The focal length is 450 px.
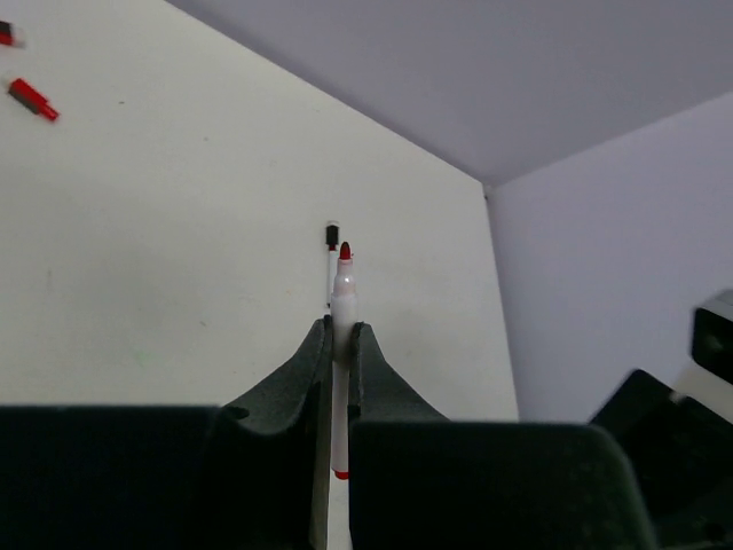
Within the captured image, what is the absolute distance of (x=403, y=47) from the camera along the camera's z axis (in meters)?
0.572

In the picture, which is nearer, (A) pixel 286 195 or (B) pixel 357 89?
(A) pixel 286 195

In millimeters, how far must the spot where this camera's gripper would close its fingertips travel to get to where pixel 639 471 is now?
179

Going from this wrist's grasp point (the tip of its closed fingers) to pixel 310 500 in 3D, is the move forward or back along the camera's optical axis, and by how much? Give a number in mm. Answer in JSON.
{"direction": "back", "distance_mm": 83}

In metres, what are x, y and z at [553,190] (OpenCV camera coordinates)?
(0.378, -0.175, 0.894)

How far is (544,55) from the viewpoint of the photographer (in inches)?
23.89

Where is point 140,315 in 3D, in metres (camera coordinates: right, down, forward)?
(-0.191, 0.032, 0.378)

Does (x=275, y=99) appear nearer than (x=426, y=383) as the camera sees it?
Yes

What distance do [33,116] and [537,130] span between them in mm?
723

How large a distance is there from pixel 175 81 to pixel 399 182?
35.8 centimetres

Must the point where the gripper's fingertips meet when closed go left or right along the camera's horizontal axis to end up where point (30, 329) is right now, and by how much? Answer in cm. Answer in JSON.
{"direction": "left", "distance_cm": 23.6}

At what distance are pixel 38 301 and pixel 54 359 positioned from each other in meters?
0.044

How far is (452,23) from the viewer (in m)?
0.540

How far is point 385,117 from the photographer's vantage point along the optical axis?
2.327ft

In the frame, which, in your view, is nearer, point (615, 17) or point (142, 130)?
point (142, 130)

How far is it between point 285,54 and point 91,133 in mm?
279

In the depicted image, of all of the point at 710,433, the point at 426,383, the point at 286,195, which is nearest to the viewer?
the point at 710,433

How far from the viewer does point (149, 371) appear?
1.222ft

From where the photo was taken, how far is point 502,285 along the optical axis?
941 millimetres

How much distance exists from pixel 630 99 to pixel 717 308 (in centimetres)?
63.2

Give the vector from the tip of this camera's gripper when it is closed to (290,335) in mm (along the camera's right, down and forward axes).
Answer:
(-75, 44, 339)

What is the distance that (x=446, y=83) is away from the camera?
25.37 inches

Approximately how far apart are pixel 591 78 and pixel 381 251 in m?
0.407

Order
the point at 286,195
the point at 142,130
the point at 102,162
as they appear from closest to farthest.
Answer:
1. the point at 102,162
2. the point at 142,130
3. the point at 286,195

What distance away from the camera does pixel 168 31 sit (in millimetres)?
463

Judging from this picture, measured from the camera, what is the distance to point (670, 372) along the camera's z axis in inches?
28.10

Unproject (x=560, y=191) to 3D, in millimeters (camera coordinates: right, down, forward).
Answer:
(387, -170, 883)
